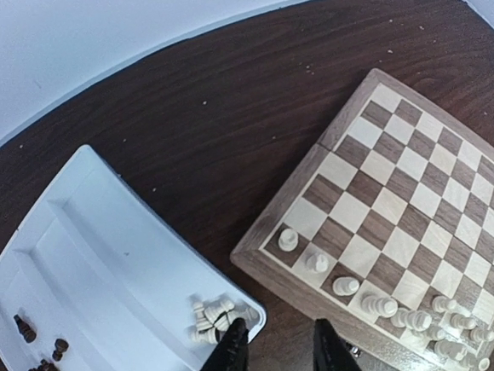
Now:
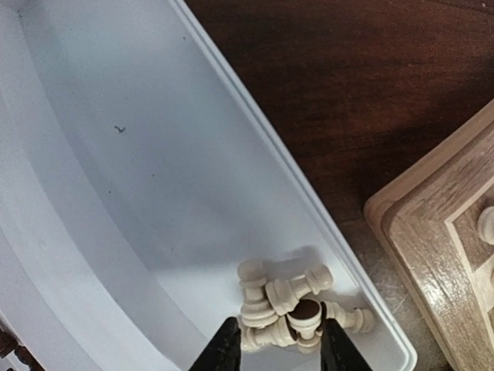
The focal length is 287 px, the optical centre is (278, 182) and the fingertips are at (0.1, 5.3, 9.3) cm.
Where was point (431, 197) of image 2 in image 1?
[247, 241]
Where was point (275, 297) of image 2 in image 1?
[209, 315]
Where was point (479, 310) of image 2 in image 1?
[308, 285]
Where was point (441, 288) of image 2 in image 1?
[276, 281]
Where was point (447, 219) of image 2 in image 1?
[260, 248]
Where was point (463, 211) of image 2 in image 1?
[268, 242]
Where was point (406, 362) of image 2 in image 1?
[261, 319]
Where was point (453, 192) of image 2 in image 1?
[258, 235]
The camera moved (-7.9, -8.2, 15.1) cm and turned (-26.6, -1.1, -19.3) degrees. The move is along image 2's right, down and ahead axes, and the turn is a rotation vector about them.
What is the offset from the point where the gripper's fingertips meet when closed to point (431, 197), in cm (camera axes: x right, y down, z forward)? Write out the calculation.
Same point in image 1: (247, 241)
Lens distortion: too large to triangulate
Depth by eye ≈ 10.0 cm
Right of the camera ≈ 5.9 cm
Down from the camera ≈ 0.6 cm
Offset = (right, down, depth) - fingertips = (5.9, 0.6, 10.0) - (0.1, 5.3, 9.3) = (5.8, -4.7, 0.7) cm
Between the fingers? no
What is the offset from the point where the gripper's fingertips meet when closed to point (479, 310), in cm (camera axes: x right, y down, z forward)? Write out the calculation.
Same point in image 1: (308, 285)
Lens distortion: too large to triangulate
Depth by eye ≈ 10.9 cm
Right of the camera ≈ 10.0 cm
Down from the camera ≈ 6.4 cm
Offset = (right, down, depth) - fingertips = (10.0, 6.4, 10.9) - (0.1, 5.3, 9.3) = (9.9, 1.1, 1.6) cm
Between the fingers? no
